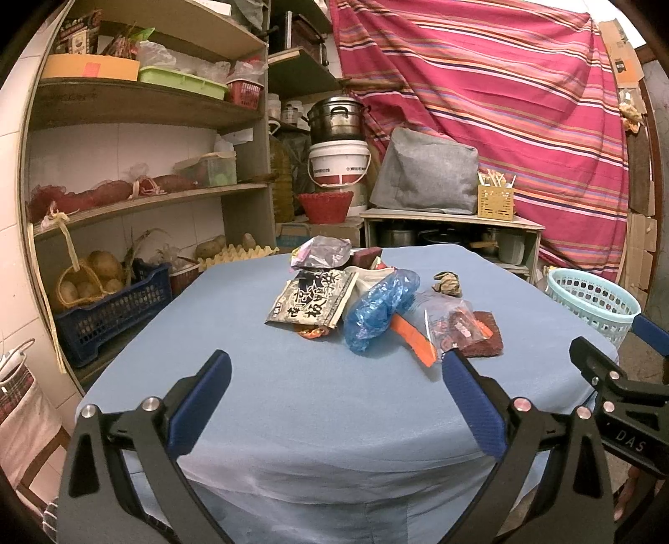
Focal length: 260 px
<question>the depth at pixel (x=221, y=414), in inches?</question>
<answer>roughly 7.9 inches</answer>
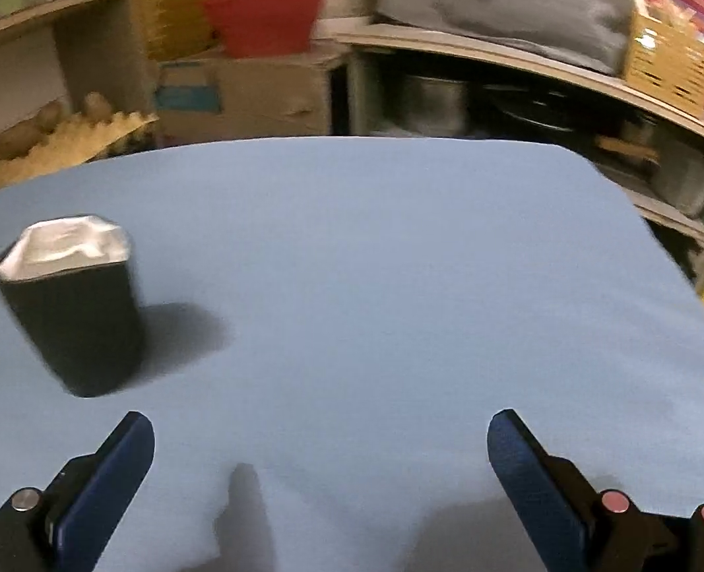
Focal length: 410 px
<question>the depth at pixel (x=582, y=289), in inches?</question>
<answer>roughly 8.7 inches</answer>
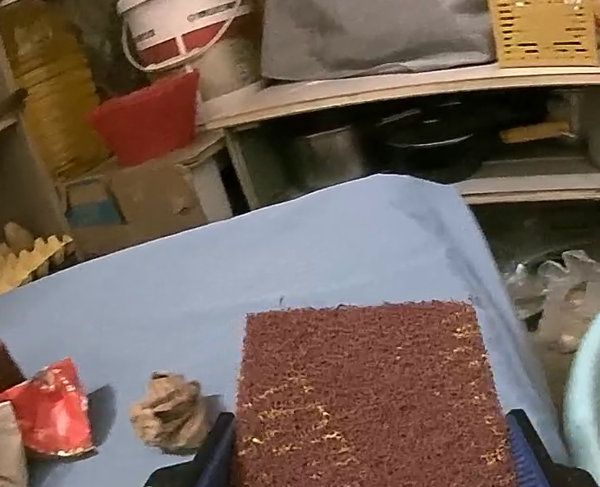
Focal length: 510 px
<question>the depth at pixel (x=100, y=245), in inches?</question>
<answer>roughly 36.8 inches</answer>
